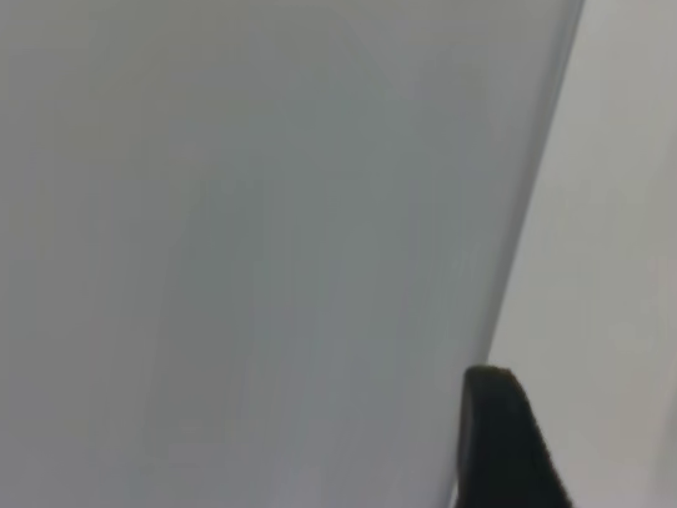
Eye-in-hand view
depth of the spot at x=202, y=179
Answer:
about 48.5 cm
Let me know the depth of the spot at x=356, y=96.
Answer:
about 53.1 cm
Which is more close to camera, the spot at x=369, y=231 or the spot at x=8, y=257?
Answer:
the spot at x=8, y=257
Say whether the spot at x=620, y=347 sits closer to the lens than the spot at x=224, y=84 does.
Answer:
no
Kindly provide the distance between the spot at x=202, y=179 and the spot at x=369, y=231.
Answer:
about 13.9 cm
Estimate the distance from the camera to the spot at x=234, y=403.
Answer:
about 54.1 cm
